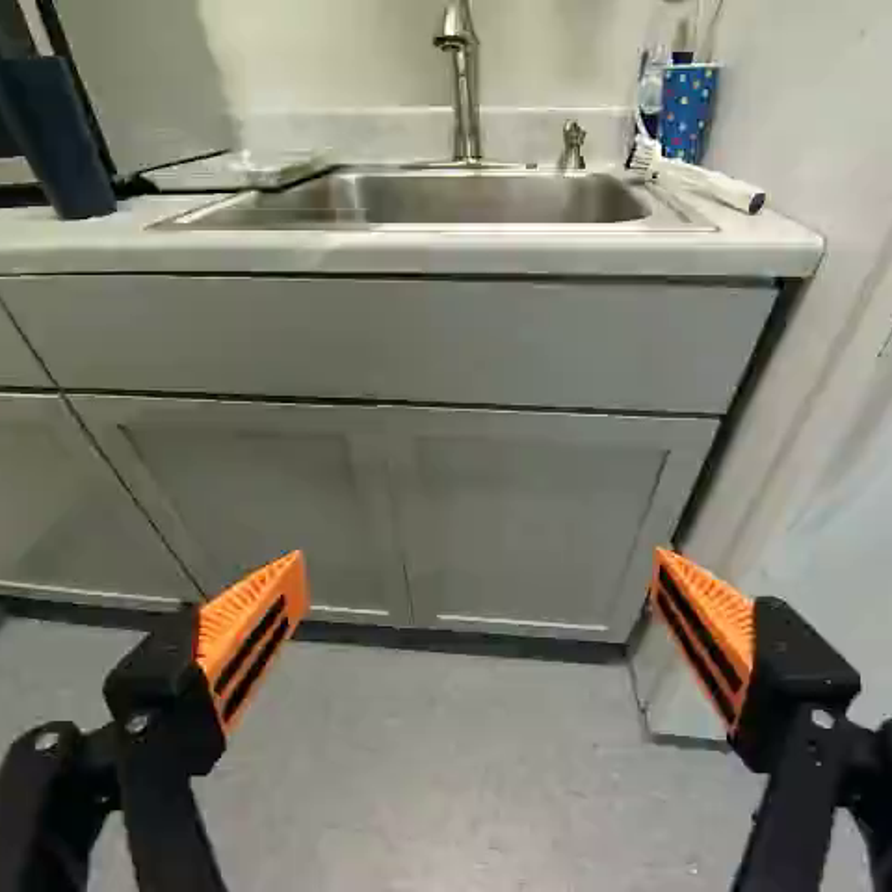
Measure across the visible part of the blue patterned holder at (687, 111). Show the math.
True size ≈ 7.7 cm
Opposite edges: (662, 109), (710, 114)
Apparent size = √((710 − 662)² + (114 − 109)²) = 48 px
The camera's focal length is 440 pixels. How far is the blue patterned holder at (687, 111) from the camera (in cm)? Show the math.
Depth = focal length × true size ÷ apparent size = 440 × 7.7 ÷ 48 = 70.6 cm
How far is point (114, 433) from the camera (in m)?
0.638
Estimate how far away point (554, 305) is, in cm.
47.7
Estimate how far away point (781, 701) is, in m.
0.109
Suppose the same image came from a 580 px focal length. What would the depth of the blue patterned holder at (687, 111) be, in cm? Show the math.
Depth = focal length × true size ÷ apparent size = 580 × 7.7 ÷ 48 = 93.0 cm
